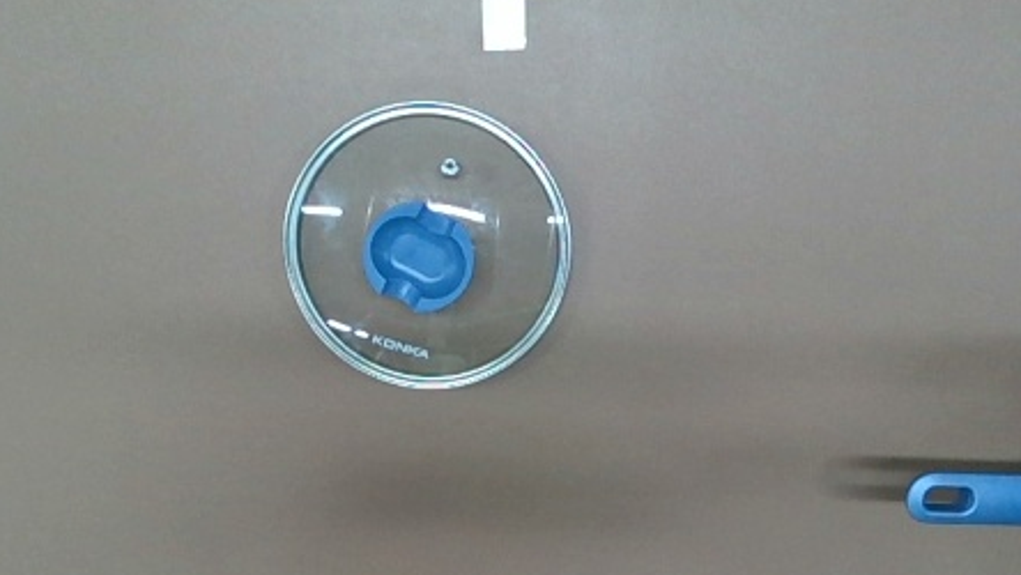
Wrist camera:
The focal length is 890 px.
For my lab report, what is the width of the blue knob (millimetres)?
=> 62 mm.
